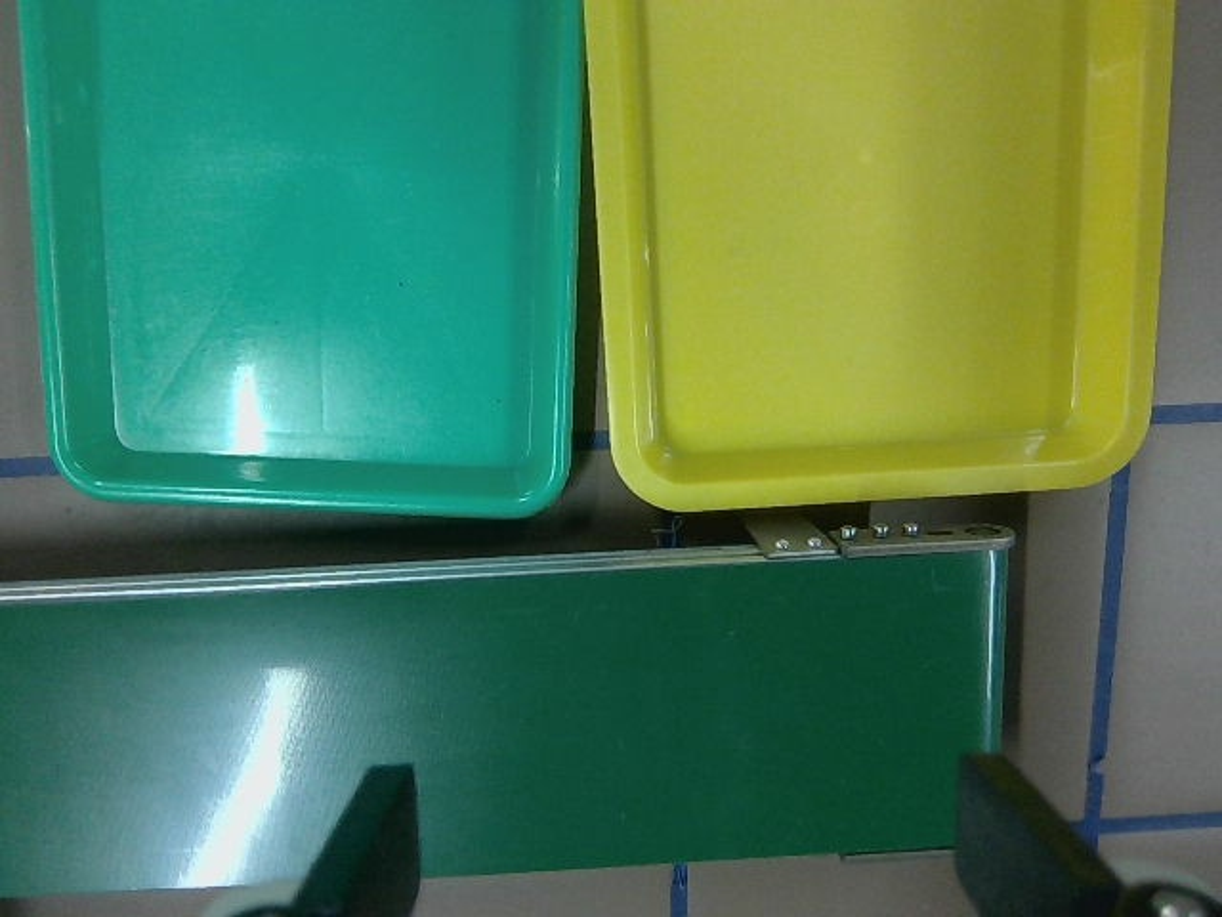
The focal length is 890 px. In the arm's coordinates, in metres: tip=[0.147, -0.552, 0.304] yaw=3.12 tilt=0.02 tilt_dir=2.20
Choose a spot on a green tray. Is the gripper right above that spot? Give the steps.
Green tray: at (308, 205)
Going straight down, the gripper lands at: (630, 493)
Error right in the image ≈ -0.154 m
Error up in the image ≈ 0.147 m
Image right, in the arm's axes = (cos(yaw), sin(yaw)) = (cos(3.12), sin(3.12)) = (-1.000, 0.022)
Image up, in the arm's axes = (-sin(yaw), cos(yaw)) = (-0.022, -1.000)
Move = error right × image right + error up × image up = -0.154 × (-1.000, 0.022) + 0.147 × (-0.022, -1.000) = (0.151, -0.150) m
Goal = tip + move = (0.147, -0.552) + (0.151, -0.150) = (0.298, -0.702) m
Length of the move = √(0.151² + (-0.150)²) = 0.213 m
Lined up (within 0.02 m)? 0.213 ≥ 0.02, so no
